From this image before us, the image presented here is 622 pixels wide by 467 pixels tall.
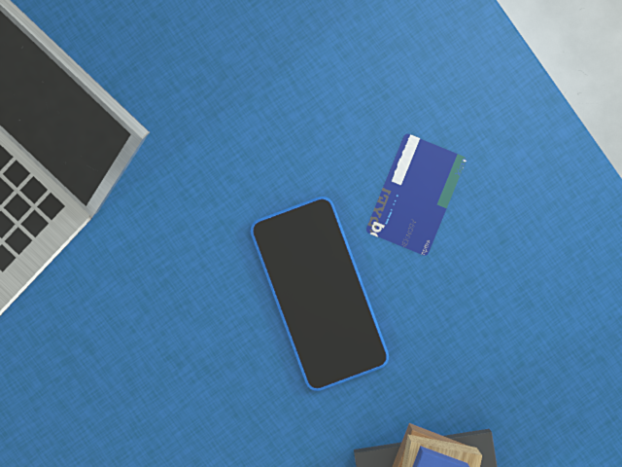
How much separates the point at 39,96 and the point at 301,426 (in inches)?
13.57

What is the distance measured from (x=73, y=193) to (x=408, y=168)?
0.269m

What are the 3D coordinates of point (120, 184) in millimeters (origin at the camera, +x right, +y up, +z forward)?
(-153, 40, 1722)

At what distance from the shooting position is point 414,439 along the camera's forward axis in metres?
1.615

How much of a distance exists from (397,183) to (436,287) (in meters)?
0.089

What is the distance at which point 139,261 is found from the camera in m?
1.723

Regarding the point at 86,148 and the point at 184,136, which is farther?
the point at 184,136

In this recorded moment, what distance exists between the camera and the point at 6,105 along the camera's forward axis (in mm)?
1664

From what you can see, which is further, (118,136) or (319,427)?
(319,427)

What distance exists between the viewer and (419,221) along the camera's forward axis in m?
1.722

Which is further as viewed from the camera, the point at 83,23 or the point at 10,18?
the point at 83,23

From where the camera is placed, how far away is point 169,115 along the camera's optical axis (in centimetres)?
172.2

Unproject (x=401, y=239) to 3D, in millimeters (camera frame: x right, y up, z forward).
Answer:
(73, -5, 1722)

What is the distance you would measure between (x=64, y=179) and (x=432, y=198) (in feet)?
0.968

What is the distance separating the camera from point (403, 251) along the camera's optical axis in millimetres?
1723

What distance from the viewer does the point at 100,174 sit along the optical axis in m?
1.636

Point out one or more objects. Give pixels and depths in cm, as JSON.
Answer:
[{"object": "phone", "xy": [319, 293], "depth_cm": 171.5}]

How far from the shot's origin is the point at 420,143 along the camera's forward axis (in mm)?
1721
